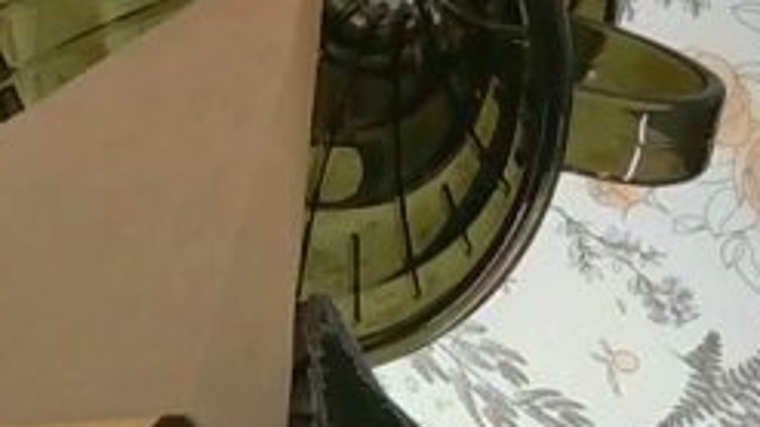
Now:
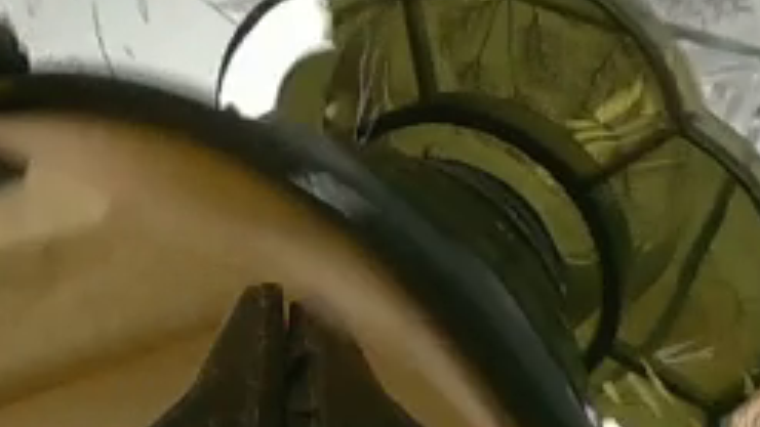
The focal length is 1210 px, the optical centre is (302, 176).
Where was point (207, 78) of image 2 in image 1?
hidden
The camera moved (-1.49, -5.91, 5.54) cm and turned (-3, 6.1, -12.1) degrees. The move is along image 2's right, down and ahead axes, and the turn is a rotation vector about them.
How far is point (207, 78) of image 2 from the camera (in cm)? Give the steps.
Match in image 1: hidden, so can't triangulate
Depth ≈ 35.5 cm
